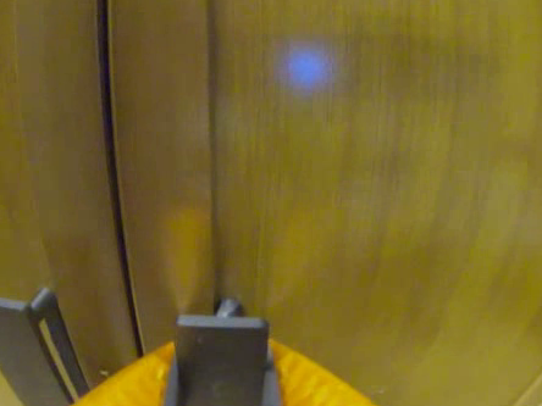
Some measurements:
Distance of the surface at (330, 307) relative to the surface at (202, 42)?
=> Close to 4.9 in.
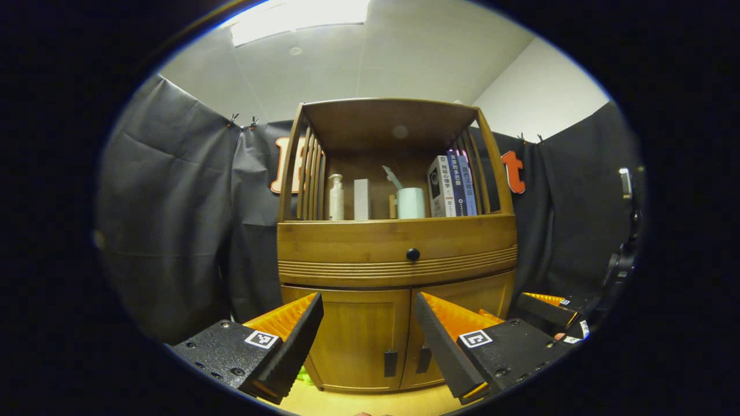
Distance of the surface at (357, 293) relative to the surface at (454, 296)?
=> Close to 8.2 in.
